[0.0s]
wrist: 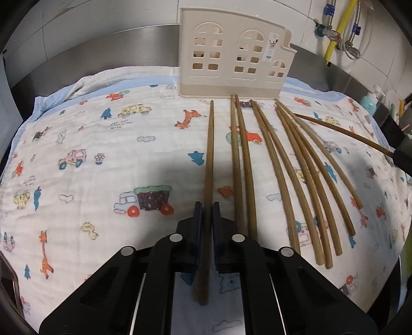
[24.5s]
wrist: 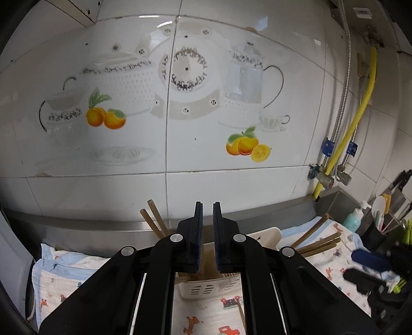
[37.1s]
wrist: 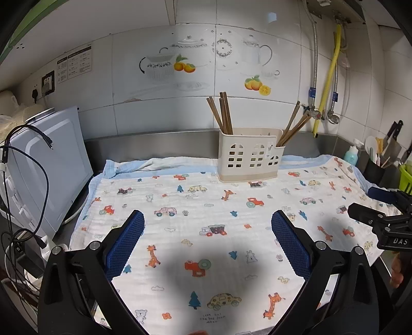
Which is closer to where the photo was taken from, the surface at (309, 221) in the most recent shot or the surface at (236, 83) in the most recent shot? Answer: The surface at (309, 221) in the most recent shot, it seems.
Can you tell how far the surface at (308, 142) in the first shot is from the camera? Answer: About 188mm.
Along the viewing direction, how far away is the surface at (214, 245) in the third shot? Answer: The depth is 273mm.
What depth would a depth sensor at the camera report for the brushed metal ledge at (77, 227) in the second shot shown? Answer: I'd estimate 227mm.
